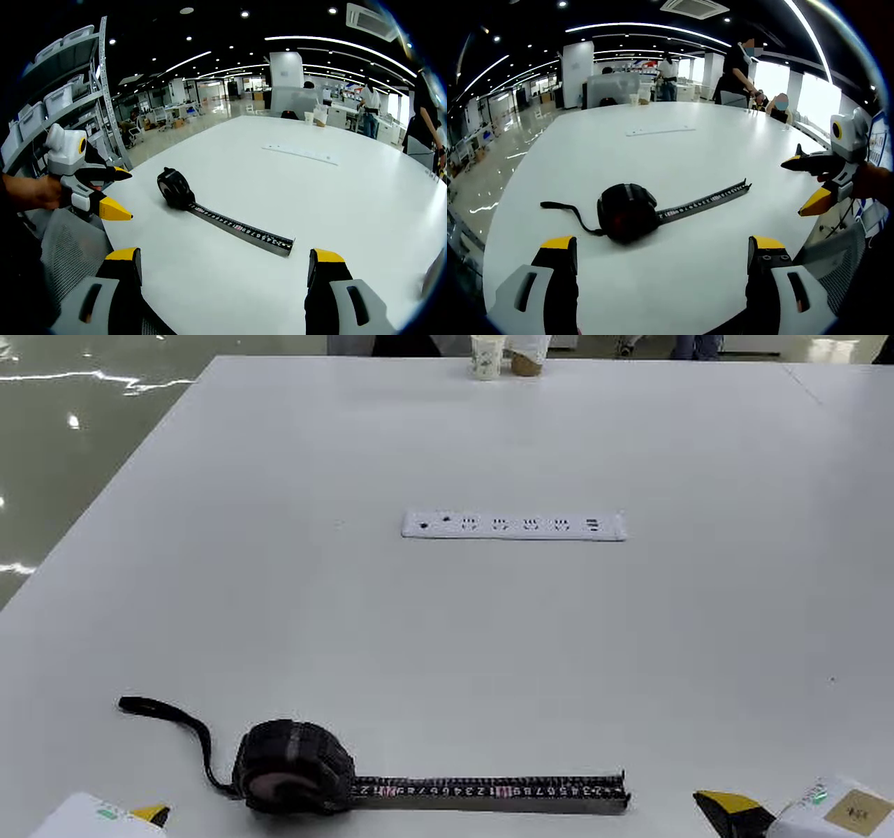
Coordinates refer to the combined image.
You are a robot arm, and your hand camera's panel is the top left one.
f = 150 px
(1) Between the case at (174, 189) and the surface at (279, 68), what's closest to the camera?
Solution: case at (174, 189)
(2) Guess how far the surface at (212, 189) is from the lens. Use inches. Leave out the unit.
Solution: 14.7
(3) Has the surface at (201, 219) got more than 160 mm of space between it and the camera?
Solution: Yep.
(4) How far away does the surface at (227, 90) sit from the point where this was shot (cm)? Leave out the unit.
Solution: 488.5
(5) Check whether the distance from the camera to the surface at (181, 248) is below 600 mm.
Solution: Yep.
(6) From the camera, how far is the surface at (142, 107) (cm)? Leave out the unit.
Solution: 450.6
